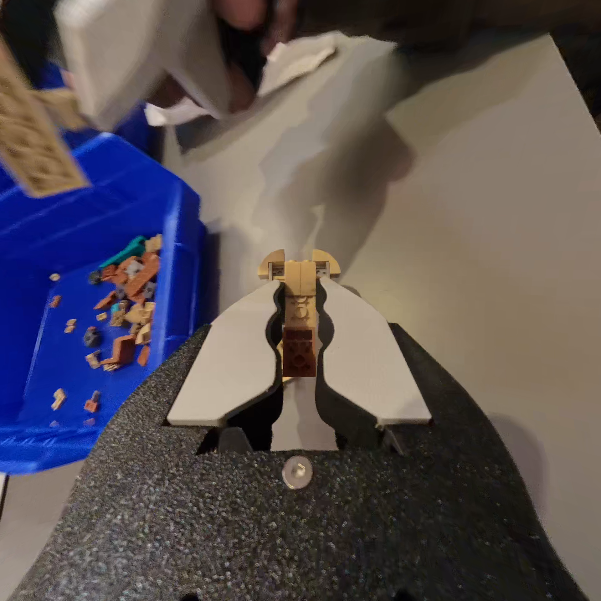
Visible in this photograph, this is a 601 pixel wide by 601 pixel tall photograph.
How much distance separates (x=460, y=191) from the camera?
17.7cm

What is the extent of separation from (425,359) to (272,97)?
32.4 centimetres

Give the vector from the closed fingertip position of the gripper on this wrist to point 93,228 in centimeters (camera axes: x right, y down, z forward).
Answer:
(-22.2, -6.8, 12.7)

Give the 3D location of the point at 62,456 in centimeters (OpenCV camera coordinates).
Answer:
(-12.0, 7.8, 12.7)

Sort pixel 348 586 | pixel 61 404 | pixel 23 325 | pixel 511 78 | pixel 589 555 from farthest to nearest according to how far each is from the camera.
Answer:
pixel 23 325 > pixel 61 404 > pixel 511 78 > pixel 589 555 > pixel 348 586

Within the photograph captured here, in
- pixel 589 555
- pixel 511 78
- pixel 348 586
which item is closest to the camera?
pixel 348 586

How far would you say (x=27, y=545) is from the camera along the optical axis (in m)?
0.244

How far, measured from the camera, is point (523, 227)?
0.516 feet

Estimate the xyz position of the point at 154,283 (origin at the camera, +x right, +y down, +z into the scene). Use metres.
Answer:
(-0.149, -0.017, 0.256)

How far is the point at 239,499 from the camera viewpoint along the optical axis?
46 mm

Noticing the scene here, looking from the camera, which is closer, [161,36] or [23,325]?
[161,36]

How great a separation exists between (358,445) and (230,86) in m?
0.157

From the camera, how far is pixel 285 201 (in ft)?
0.773

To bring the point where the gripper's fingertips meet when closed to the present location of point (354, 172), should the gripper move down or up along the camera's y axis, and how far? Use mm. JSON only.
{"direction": "up", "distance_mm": 99}

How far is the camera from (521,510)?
4.8cm

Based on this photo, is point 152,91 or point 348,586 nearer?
point 348,586

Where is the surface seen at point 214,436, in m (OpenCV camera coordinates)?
(-0.021, 0.034, 0.062)

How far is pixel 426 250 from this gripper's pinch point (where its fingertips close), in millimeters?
97

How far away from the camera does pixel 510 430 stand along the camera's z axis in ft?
0.444

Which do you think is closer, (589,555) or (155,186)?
(589,555)

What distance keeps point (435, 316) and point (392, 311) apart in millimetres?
26

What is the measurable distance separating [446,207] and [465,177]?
0.081 ft

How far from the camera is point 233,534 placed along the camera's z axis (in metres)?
0.042

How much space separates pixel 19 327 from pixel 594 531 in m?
0.529

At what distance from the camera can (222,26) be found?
10.7cm

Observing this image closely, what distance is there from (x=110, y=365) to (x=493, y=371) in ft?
1.048

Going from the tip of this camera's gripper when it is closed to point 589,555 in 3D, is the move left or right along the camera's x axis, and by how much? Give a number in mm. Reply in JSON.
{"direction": "right", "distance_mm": 131}
